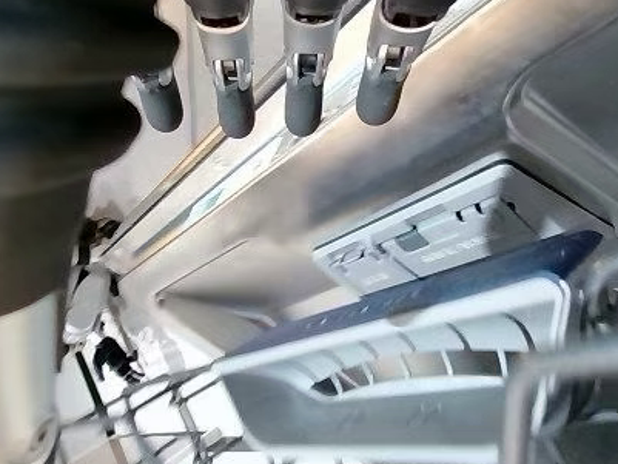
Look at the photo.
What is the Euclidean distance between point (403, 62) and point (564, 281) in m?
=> about 0.087 m
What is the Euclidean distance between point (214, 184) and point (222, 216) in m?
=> about 0.029 m
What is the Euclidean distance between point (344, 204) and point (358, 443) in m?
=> about 0.159 m
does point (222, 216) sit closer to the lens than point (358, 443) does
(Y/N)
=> N
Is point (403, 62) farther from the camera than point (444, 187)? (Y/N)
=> N
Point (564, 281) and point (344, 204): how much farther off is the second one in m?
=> about 0.166 m
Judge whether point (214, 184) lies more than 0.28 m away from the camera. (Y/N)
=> Y
